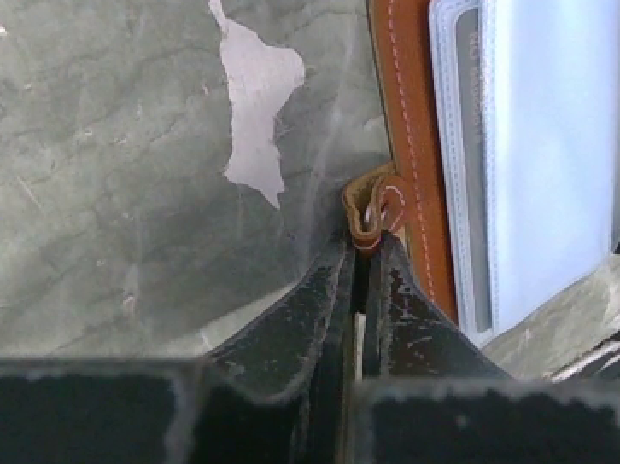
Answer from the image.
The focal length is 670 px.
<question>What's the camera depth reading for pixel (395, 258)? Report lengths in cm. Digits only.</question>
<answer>12.9</answer>
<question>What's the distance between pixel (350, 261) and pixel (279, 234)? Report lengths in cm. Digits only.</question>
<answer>2.1</answer>
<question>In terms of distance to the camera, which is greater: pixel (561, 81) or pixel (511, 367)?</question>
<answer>pixel (511, 367)</answer>
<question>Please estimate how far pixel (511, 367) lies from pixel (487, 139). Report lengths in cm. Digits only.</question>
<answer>9.3</answer>
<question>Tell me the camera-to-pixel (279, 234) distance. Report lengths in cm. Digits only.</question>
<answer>14.6</answer>
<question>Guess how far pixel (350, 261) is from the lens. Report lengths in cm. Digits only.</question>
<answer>13.1</answer>
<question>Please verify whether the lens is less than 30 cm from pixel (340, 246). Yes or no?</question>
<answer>yes</answer>
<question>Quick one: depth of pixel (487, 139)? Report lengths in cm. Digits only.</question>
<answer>14.0</answer>
